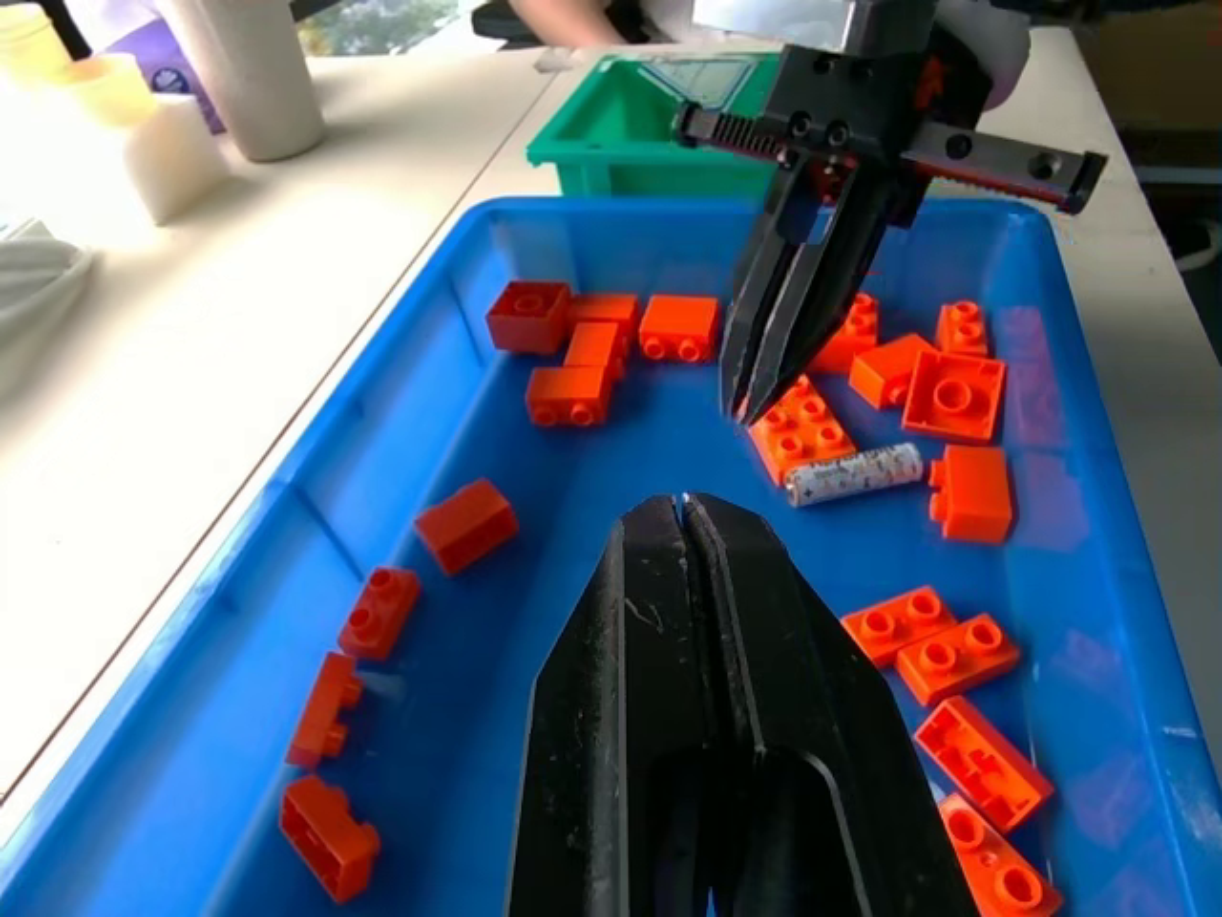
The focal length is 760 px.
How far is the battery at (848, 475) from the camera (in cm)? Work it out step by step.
Physical span: about 4.7 cm
Opposite edges: (786, 489), (922, 460)
Span in the image = sqrt((922 - 786)^2 + (489 - 460)^2) = 139 px
Depth = focal length * physical span / span in the image = 760 * 4.7 / 139 = 25.7 cm
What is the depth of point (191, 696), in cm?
18.3
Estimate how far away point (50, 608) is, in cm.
27.1
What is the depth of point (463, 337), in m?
0.303
